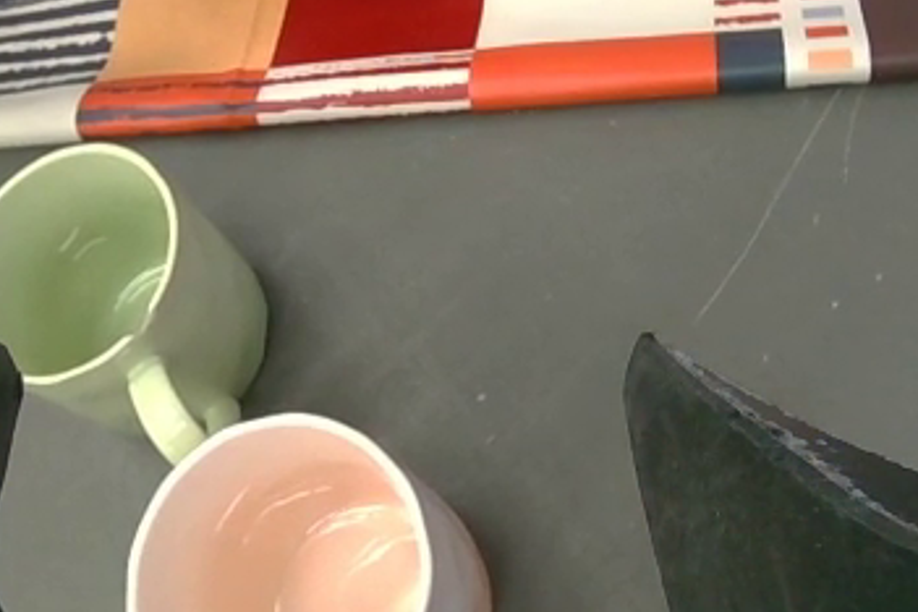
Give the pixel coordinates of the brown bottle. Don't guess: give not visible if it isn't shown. not visible
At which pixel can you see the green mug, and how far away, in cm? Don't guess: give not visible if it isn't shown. (74, 281), 39.9 cm
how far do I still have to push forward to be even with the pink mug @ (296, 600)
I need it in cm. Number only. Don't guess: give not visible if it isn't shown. 4.5
